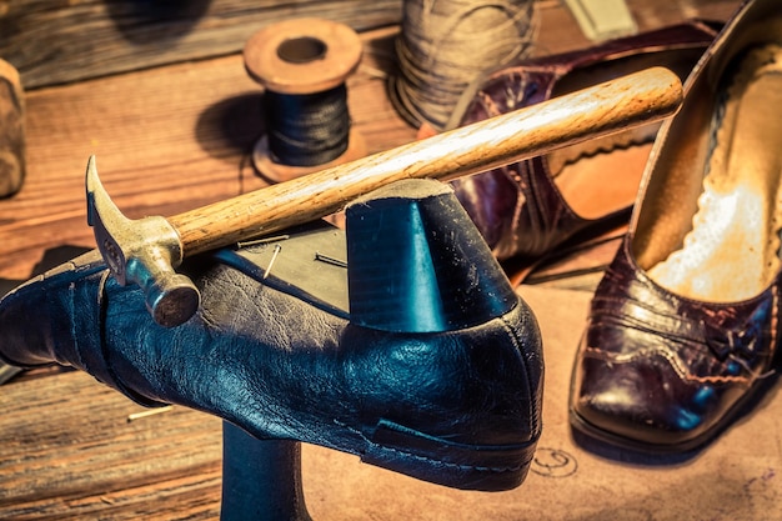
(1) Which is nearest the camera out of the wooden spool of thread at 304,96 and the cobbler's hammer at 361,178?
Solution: the cobbler's hammer
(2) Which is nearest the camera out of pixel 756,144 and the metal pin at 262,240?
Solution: the metal pin at 262,240
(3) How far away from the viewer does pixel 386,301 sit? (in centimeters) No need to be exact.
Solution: 62 cm
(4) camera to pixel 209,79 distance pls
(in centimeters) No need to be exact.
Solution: 105 cm
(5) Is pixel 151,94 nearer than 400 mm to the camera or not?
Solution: no
